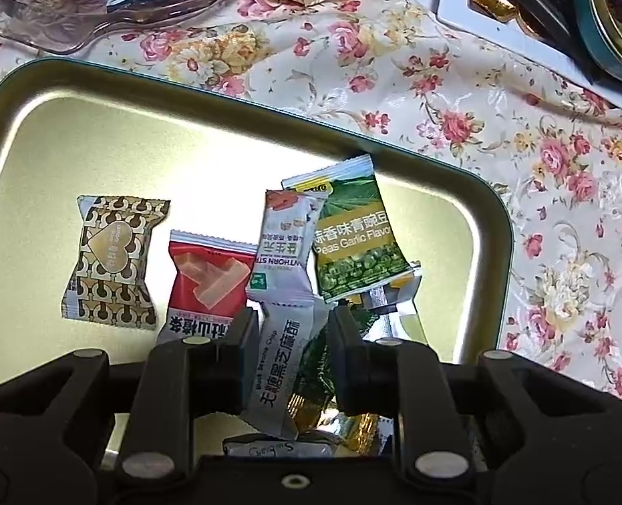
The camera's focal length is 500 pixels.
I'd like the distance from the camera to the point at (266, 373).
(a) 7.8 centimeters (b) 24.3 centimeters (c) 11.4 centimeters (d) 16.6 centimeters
b
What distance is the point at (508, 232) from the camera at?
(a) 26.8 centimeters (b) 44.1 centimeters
a
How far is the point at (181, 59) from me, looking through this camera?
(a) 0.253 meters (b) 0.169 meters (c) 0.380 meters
a
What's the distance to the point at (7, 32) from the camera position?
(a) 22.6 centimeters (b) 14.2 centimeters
a
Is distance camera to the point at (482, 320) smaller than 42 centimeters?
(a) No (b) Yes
b
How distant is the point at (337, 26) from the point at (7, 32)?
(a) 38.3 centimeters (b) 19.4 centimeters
b
